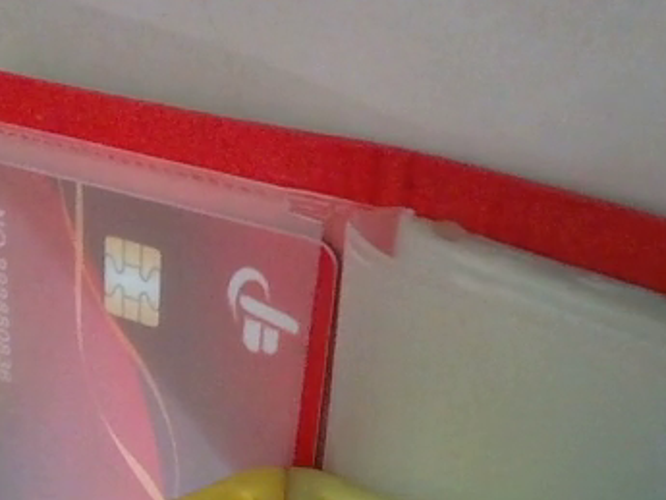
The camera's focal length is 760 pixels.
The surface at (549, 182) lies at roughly 74 millimetres from the camera.
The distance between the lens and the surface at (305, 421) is 87 millimetres.
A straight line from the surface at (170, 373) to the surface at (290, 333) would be 18 millimetres long.
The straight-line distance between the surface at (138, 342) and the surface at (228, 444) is 17 millimetres.
